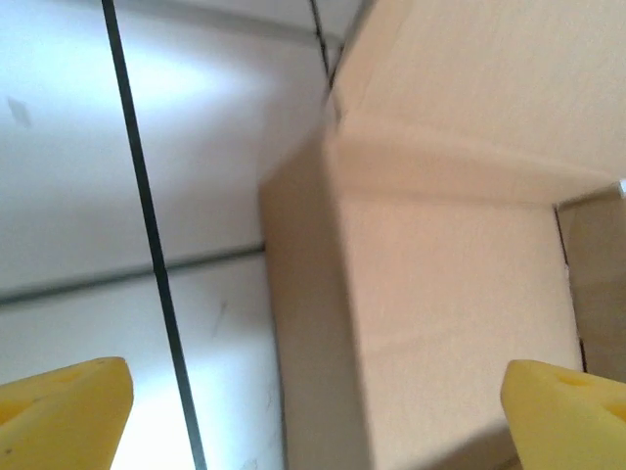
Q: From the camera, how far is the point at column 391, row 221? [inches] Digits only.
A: 8.1
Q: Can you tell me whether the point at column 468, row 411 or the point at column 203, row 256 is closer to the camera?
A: point at column 203, row 256
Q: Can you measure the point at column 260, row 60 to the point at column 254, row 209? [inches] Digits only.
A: 2.7
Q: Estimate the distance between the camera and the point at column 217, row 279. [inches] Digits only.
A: 5.7
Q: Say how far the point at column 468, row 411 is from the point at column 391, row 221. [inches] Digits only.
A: 4.7
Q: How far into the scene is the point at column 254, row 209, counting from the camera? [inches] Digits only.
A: 6.3
